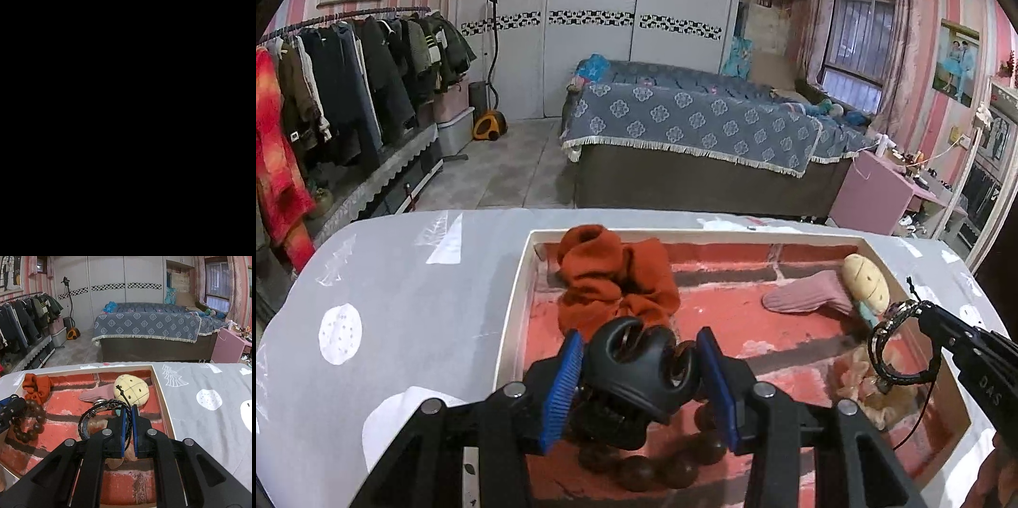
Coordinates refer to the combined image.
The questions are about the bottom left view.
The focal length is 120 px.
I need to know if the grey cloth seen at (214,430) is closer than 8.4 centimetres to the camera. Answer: No.
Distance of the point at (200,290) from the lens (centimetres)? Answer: It's roughly 195.3 centimetres from the lens.
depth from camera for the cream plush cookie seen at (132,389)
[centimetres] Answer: 18.7 centimetres from the camera.
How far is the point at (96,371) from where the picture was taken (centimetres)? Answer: Somewhere near 25.5 centimetres.
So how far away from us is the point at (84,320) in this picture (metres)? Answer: Its depth is about 2.924 metres.
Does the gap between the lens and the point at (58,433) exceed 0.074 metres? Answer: Yes.
